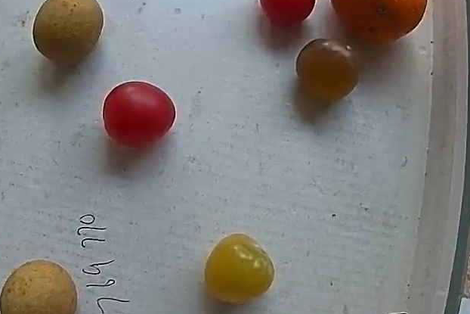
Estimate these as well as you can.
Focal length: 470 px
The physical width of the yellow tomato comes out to 2.3 cm.
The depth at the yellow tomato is 14.4 cm.
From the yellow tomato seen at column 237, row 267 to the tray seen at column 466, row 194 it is 8.0 cm.
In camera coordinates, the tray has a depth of 13.1 cm.
